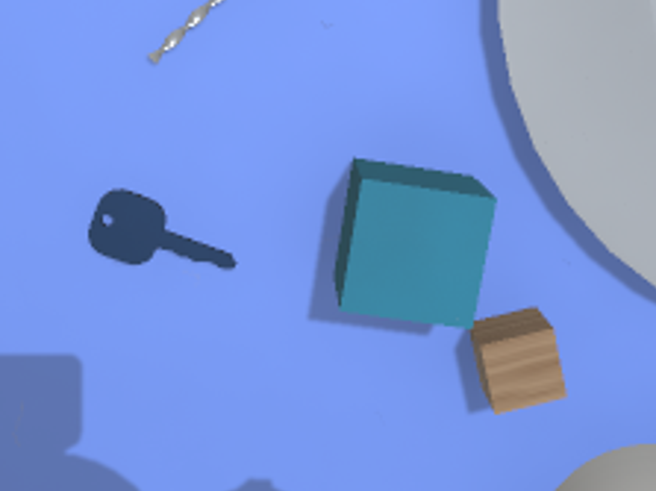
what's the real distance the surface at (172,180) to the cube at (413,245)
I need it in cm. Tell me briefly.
9.0 cm

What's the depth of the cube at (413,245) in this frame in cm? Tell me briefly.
Somewhere near 32.2 cm.

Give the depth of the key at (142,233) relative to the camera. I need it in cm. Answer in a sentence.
It's 35.7 cm away.

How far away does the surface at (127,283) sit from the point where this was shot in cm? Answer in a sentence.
The depth is 36.5 cm.

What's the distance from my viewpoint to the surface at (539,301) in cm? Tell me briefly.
Depth: 37.2 cm.

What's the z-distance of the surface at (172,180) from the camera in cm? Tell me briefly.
Roughly 35.7 cm.

